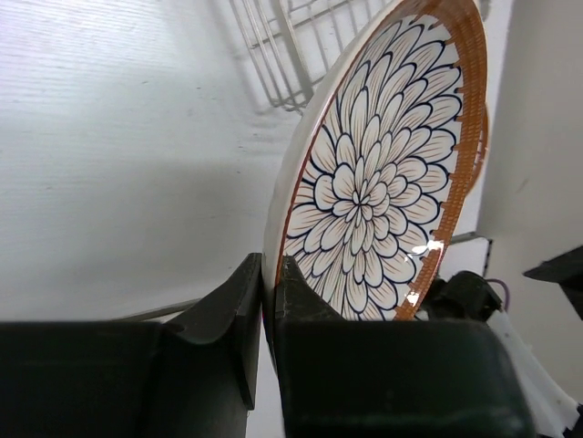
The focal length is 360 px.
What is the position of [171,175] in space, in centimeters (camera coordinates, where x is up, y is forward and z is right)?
(4.7, 36.0, -11.4)

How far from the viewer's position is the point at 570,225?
693 millimetres

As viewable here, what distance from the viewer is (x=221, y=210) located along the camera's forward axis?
1.319ft

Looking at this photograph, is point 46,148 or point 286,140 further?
point 286,140

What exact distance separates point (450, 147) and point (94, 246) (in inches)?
12.26

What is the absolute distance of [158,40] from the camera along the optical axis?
1.071 feet

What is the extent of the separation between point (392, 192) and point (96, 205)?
260 mm

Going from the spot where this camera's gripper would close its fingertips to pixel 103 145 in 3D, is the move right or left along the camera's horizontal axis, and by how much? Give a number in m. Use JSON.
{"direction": "left", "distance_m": 0.157}

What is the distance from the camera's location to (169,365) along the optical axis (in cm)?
4.1

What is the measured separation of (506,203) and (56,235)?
2.733 feet

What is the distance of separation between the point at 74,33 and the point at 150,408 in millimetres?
345

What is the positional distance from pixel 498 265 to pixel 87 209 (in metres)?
0.83

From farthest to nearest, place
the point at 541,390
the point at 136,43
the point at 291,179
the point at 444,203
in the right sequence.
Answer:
the point at 541,390 > the point at 136,43 > the point at 444,203 > the point at 291,179

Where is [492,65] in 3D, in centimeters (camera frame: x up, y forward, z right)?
(30.7, 69.2, 40.6)

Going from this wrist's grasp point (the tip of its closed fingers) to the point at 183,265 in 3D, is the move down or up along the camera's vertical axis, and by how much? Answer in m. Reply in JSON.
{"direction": "down", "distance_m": 0.030}

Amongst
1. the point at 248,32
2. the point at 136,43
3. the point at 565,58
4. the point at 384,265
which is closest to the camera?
the point at 384,265

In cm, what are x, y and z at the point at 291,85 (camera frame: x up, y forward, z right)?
(16.1, 42.1, 0.8)

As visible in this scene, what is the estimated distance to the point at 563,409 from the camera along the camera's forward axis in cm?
51.3

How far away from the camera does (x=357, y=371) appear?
3.1cm

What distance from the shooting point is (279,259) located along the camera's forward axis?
4.37 inches

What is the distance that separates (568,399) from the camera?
52.1 cm

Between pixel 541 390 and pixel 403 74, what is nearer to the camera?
pixel 403 74

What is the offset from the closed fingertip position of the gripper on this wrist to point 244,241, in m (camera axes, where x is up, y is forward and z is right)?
(-0.006, 0.280, -0.043)

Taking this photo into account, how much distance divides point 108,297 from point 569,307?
2.745 ft

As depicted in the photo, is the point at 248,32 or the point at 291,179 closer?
the point at 291,179

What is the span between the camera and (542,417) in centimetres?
51.0

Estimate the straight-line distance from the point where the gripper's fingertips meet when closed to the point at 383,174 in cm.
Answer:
9.7
